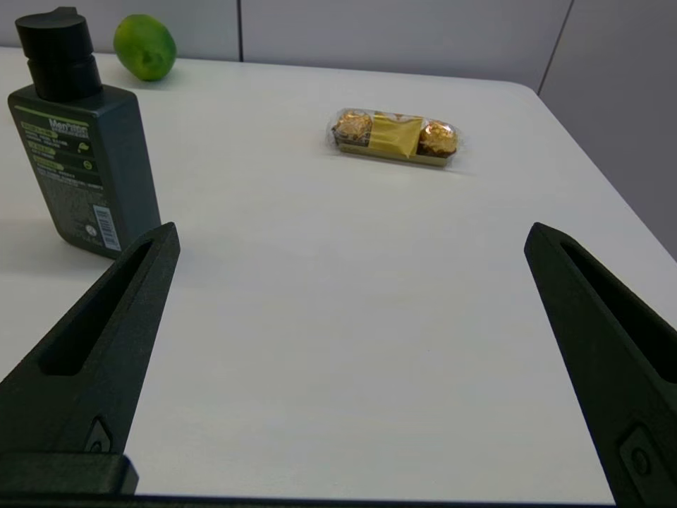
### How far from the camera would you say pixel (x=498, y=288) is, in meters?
0.340 meters

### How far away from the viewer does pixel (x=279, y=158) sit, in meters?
0.448 meters

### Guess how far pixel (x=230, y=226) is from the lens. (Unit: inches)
14.4 inches

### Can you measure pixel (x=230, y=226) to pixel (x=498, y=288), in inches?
8.3 inches

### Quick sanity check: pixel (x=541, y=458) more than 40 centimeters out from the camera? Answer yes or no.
No

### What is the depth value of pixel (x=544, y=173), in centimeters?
46.2 centimeters

